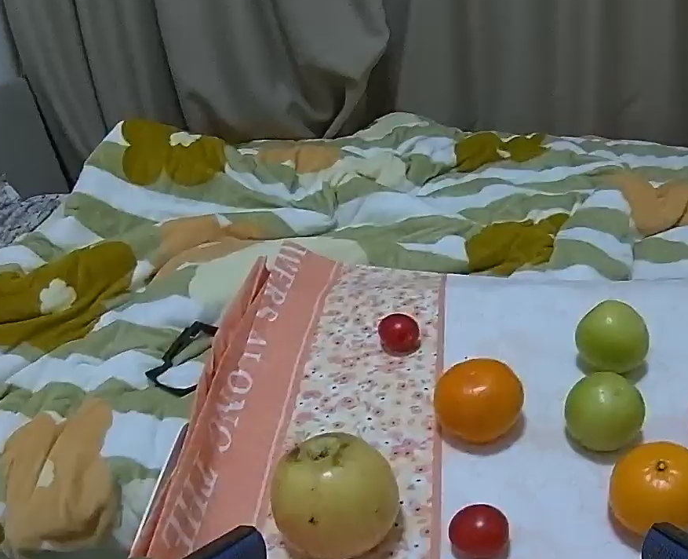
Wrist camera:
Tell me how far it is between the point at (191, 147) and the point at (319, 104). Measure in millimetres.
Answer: approx 465 millimetres
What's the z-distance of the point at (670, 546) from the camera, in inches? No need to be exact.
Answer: About 4 inches.
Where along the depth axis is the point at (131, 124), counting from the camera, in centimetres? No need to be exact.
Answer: The point at (131, 124) sits about 123 centimetres away.
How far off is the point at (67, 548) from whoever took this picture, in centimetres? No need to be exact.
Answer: About 65 centimetres from the camera.
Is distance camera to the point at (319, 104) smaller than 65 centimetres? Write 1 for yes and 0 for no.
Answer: 0
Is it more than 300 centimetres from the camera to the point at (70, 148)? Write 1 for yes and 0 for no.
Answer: 0
